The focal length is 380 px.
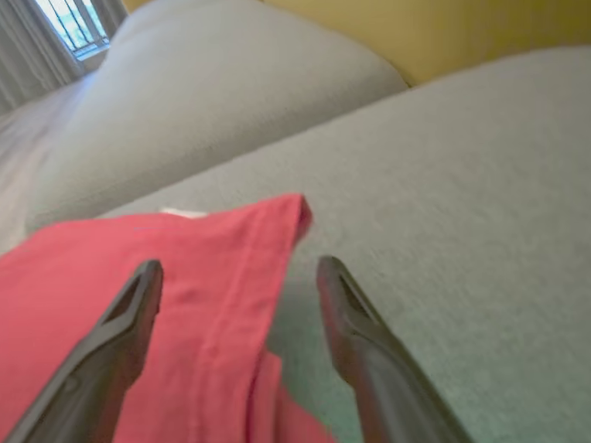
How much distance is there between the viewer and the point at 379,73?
0.515 metres

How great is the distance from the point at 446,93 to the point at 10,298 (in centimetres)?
33.1

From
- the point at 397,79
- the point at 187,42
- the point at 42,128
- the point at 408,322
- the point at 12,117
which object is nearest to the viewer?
the point at 408,322

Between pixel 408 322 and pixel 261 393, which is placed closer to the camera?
pixel 261 393

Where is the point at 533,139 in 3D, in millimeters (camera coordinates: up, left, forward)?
(47, -136, 244)

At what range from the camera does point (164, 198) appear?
1.023 ft

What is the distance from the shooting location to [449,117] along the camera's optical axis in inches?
11.43

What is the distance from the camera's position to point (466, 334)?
15.1cm

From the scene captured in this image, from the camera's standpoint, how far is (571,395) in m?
0.130

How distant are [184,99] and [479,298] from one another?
1.586 feet

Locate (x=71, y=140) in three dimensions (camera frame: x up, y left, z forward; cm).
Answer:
(13.0, 35.2, 56.1)

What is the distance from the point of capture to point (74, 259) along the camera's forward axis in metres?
0.153

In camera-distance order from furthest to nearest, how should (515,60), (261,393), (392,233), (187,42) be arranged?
1. (187,42)
2. (515,60)
3. (392,233)
4. (261,393)

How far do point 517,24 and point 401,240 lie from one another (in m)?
0.380

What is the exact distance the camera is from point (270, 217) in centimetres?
15.1

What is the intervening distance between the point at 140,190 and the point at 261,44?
0.346m

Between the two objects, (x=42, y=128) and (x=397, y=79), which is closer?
(x=397, y=79)

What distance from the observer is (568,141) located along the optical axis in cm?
23.5

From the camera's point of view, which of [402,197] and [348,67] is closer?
[402,197]

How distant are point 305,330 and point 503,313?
7.6 cm

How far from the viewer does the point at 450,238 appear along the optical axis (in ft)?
0.627

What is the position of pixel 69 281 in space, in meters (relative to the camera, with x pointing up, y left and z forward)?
(-0.024, 0.092, 0.142)

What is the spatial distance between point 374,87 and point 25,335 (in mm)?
477
